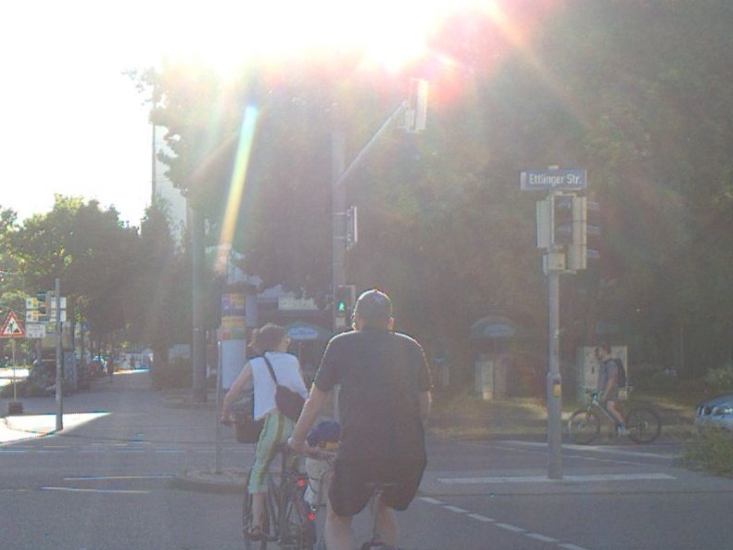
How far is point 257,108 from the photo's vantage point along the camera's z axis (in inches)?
1623

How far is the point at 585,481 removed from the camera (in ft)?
55.9

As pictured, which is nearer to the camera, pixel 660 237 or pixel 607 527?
pixel 607 527

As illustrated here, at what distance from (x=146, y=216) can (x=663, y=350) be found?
28087 mm

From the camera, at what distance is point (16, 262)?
71265 millimetres

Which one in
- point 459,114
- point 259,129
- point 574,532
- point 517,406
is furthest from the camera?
point 259,129

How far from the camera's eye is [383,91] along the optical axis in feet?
125

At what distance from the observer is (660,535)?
12821mm

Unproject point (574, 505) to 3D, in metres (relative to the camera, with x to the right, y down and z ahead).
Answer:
(2.03, 2.17, 14.97)

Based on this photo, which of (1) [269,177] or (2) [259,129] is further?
(2) [259,129]

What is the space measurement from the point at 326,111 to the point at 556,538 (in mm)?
25893

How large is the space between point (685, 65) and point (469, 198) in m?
5.45

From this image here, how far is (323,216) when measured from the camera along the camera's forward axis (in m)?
40.0

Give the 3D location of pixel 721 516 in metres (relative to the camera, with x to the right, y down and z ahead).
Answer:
(3.25, 2.13, 14.18)

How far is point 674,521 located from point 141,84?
1291 inches

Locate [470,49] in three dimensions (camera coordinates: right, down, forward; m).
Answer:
(2.59, -5.46, 39.21)

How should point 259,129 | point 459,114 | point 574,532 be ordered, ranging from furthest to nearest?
point 259,129, point 459,114, point 574,532

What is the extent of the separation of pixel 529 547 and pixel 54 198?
5914 centimetres

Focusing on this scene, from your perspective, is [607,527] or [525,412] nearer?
[607,527]

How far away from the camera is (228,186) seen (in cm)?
4051

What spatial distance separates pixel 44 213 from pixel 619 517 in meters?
59.4

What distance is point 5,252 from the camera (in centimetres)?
6910

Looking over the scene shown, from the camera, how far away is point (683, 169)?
35.7 meters
